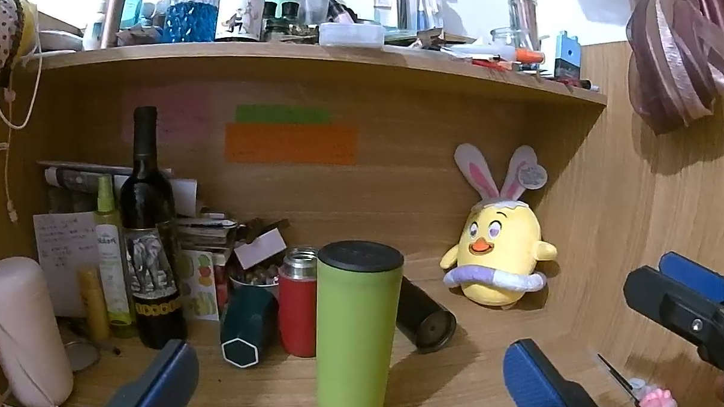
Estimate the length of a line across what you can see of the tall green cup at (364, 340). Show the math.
Real span ≈ 6.2 cm
Opposite edges: (316, 340), (393, 341)
Apparent span = sqrt((393 - 316)^2 + (341 - 340)^2) = 77 px
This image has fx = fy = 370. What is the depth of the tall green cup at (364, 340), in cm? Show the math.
Distance from the camera = focal length * real span / apparent span = 370 * 6.2 / 77 = 29.8 cm
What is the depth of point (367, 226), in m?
0.633
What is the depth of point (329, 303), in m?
0.269
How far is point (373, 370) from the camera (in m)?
0.286
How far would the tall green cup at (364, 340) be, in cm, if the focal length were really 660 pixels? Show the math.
Distance from the camera = focal length * real span / apparent span = 660 * 6.2 / 77 = 53.1 cm
